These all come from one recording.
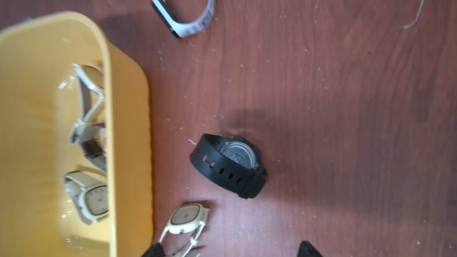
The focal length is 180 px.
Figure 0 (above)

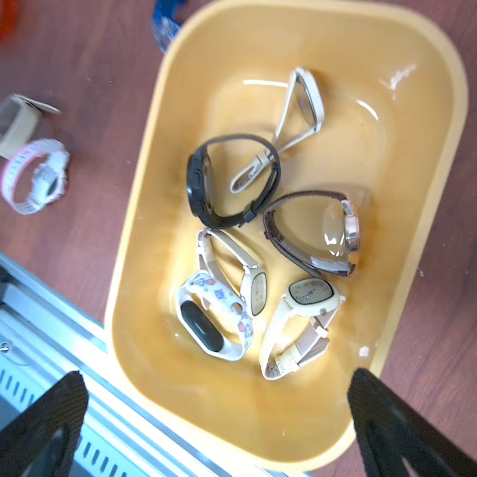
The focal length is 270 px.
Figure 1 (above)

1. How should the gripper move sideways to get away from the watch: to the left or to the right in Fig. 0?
right
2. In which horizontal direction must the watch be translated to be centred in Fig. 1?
left
